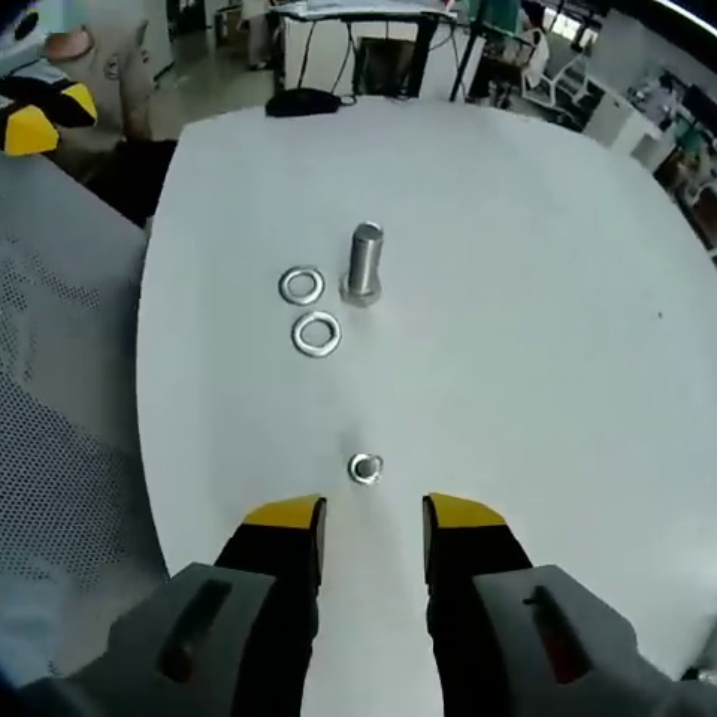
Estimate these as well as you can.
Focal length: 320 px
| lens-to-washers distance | 255 millimetres. |
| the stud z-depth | 207 millimetres. |
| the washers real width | 39 millimetres. |
